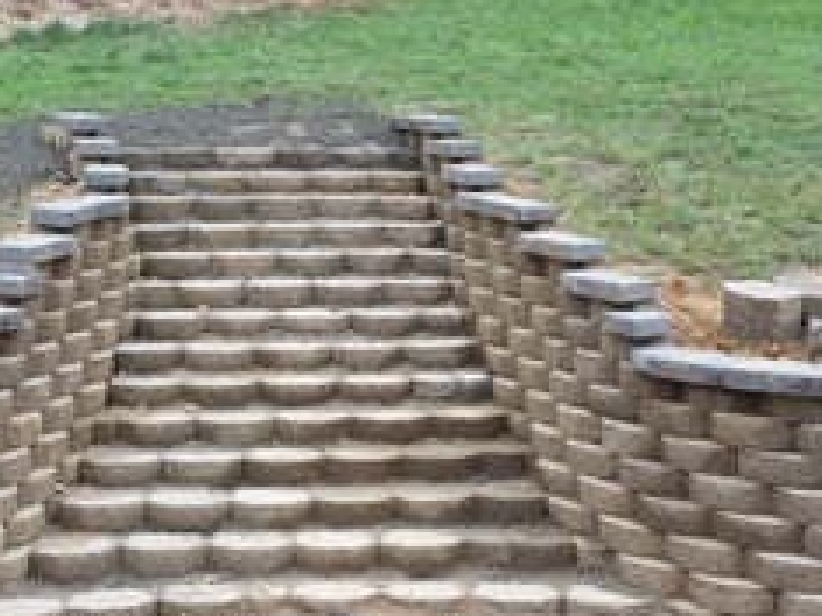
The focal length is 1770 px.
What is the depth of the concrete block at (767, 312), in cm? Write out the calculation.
Endpoints: (720, 313), (805, 313)
Actual size ≈ 32.3 cm
Apparent size = 805 − 720 = 85 px
Distance = focal length × actual size / apparent size = 1770 × 32.3 / 85 = 672.6 cm
